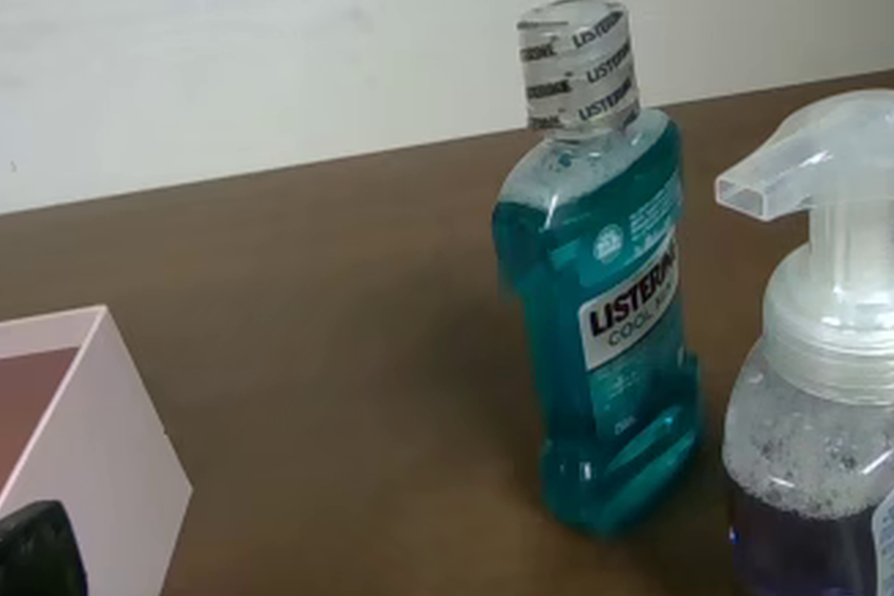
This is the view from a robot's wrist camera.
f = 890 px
Q: How far should the end effector advance along its axis to be level with the mouthwash bottle at (583, 222)?
A: The forward distance from the fingertips along the gripper's pointing direction to the mouthwash bottle at (583, 222) is 0.157 m.
Q: Check whether the end effector's approach axis comes within 0.02 m of the mouthwash bottle at (583, 222). Answer yes or no.
A: No
